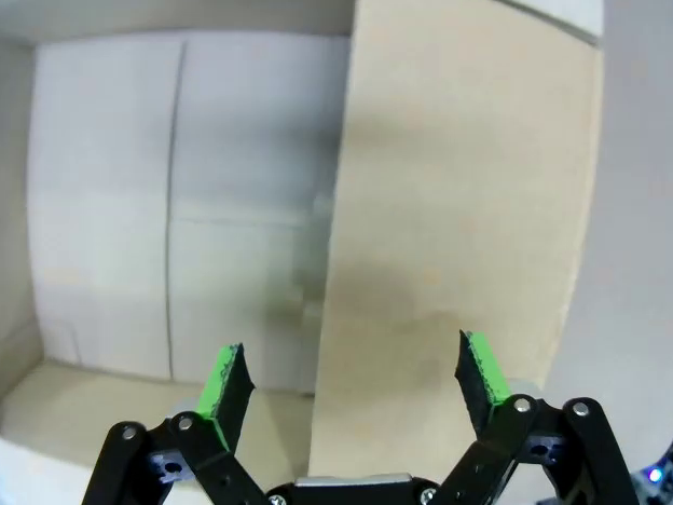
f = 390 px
Can you tell me whether point (x=550, y=386) or point (x=370, y=31) is closer to the camera?
point (x=370, y=31)
Can you tell me whether point (x=192, y=383) or point (x=484, y=378) is closer to the camera?
point (x=484, y=378)
Can you tell me whether point (x=559, y=130) or point (x=247, y=77) is closer to the camera?
point (x=559, y=130)
How far off is point (x=484, y=378) from point (x=370, y=31), in inches? A rough figure will do. Number only.
5
What's the spatial distance between point (x=247, y=77) and point (x=192, y=383), in inches? A rough figure will do. Number only.
9
distance point (x=559, y=130) and point (x=550, y=386)
Use inches. A rough figure will do. Number only.
10
